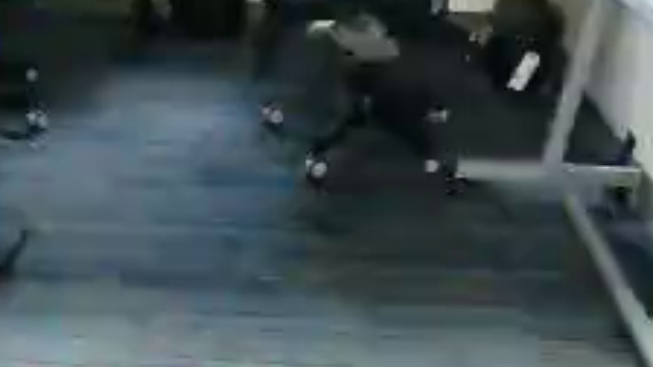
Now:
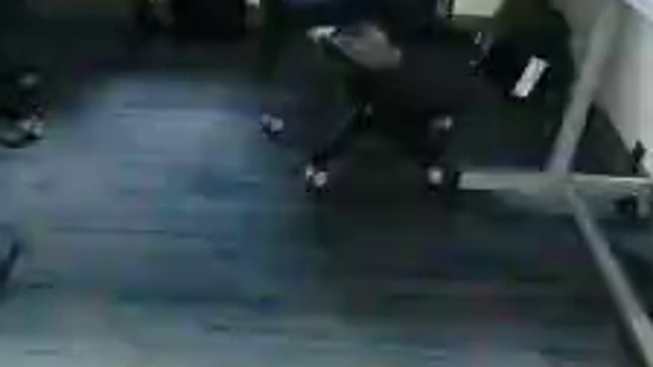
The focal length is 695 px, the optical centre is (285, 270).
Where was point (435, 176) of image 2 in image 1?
[432, 166]
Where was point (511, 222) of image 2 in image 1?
[505, 211]
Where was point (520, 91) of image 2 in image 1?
[515, 85]
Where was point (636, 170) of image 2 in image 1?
[627, 159]
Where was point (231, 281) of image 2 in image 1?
[233, 266]
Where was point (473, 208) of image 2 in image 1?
[469, 197]
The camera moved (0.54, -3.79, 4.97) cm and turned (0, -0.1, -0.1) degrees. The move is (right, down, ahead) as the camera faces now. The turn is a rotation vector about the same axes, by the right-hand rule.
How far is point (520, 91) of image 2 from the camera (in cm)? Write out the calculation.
Same point in image 1: (515, 85)
Lens distortion: small
Without the rotation = (515, 85) rotated by (0, 0.1, 0.1) degrees = (517, 85)
Disparity in y = 85 - 91 = -6 px, too small to triangulate
Depth: about 250.4 cm
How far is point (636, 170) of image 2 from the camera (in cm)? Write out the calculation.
Same point in image 1: (627, 159)
Lens distortion: small
Without the rotation = (627, 159) rotated by (0, 0.1, 0.1) degrees = (629, 160)
Disparity in y = 160 - 170 = -10 px
Pixels from centre = 160 - 270 = -110 px
Depth = (focal length * move down - pixels from centre * move ahead) / disparity = (695 * (-3.79) - (-110) * 4.97) / (-10) = (-2634.05 - (-546.7)) / (-10) = -2087.35 / (-10) = 208.7 cm
